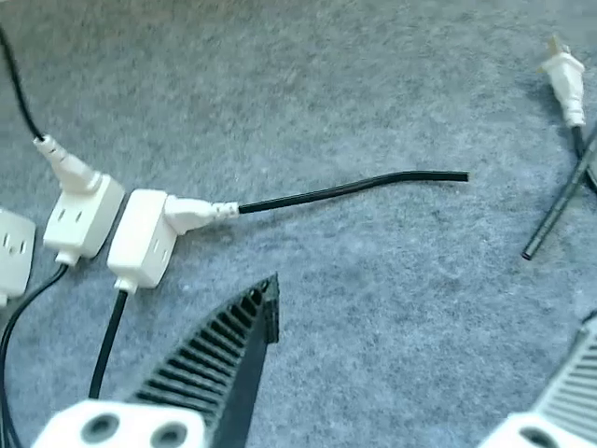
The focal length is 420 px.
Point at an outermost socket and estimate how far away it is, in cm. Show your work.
Location: (11, 246)
Edges: (17, 215), (17, 296)
Size in pixels = 296 − 215 = 81 px
Real size ≈ 4.8 cm
Distance from the camera = focal length × real size / size in pixels = 420 × 4.8 / 81 = 24.9 cm
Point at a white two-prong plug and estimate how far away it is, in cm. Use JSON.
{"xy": [197, 213], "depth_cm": 23.2}
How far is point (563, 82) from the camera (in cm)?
22.9
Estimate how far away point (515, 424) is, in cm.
7.1
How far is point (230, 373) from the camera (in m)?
0.092
